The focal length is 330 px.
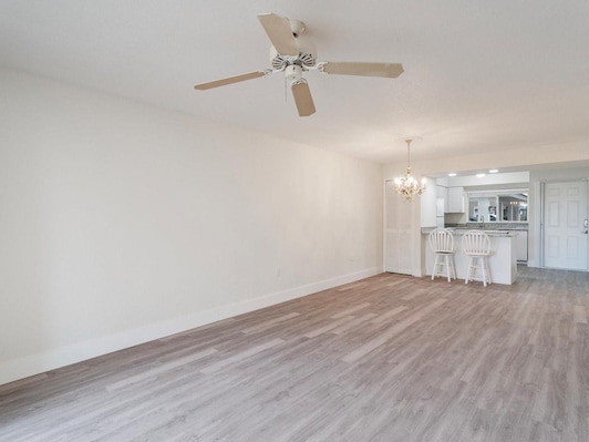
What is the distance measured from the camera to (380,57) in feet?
8.12

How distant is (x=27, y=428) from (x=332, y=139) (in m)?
4.44

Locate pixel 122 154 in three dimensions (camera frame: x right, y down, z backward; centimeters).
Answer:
(-168, -65, -330)

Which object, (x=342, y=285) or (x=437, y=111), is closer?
(x=437, y=111)

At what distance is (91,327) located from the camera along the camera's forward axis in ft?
10.1

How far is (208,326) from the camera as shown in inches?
153

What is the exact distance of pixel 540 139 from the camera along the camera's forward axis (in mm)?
4816

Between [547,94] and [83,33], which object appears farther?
[547,94]

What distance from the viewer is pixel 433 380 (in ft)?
8.39

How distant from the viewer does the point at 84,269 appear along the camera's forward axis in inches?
120

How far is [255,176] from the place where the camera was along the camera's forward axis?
4558mm

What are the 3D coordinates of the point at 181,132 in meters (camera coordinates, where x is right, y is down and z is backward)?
(-1.27, -0.99, -3.77)

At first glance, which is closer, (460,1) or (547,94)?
(460,1)

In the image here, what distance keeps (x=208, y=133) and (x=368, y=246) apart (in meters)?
4.18

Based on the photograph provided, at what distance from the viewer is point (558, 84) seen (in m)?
2.91

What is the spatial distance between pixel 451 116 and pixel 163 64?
10.2 feet

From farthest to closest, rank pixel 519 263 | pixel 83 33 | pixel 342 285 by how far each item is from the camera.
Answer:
pixel 519 263 > pixel 342 285 > pixel 83 33

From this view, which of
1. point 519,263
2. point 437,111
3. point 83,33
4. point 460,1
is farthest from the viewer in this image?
point 519,263

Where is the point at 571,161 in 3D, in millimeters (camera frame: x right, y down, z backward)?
(4262, -917, -5058)

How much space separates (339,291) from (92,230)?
3.77 meters

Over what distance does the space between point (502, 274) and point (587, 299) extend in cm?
128

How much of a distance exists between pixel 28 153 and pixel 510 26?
144 inches

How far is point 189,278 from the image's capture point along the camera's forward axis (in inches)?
151
